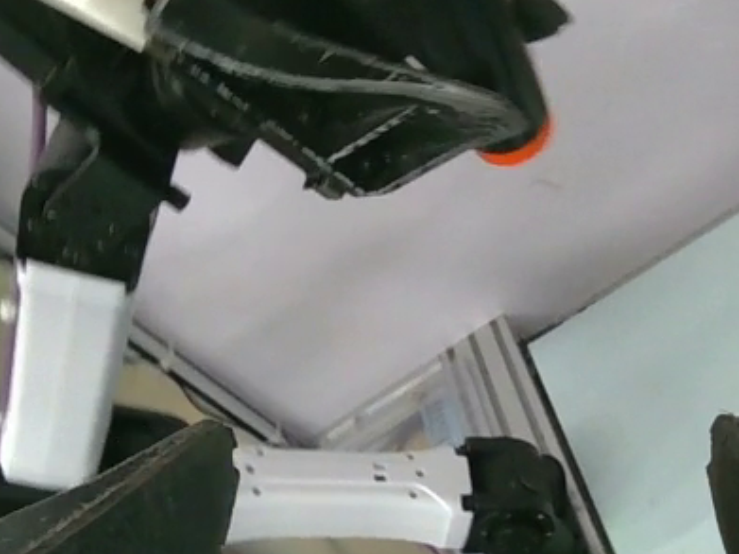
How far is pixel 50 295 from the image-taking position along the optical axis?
402 mm

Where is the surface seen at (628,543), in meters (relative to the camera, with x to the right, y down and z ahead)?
(0.214, 0.220, 0.637)

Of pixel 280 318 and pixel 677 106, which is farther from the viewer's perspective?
pixel 280 318

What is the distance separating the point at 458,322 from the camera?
2.975 ft

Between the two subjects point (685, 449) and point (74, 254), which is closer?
point (74, 254)

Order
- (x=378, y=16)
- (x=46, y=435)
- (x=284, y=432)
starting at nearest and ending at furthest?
(x=378, y=16) → (x=46, y=435) → (x=284, y=432)

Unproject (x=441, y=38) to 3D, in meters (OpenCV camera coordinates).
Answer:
(0.023, -0.072, 0.254)

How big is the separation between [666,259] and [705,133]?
0.440ft

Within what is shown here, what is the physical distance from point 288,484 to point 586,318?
0.41 m

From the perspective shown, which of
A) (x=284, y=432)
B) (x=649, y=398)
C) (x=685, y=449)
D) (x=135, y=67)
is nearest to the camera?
(x=135, y=67)

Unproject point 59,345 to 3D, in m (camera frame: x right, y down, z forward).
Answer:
(-0.149, 0.034, 0.415)

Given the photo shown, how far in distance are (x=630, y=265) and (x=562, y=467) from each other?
0.31 m

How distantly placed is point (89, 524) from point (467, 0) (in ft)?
0.62

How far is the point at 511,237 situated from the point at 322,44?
23.49 inches

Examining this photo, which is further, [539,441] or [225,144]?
[539,441]

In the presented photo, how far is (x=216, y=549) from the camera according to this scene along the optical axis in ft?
0.46

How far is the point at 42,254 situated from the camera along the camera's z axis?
393 mm

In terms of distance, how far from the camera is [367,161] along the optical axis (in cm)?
31.0

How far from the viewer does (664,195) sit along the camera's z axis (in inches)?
33.18

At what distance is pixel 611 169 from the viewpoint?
818 mm

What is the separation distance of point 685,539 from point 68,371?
1.539ft

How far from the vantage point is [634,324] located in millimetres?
784

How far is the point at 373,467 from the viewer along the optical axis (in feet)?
1.88
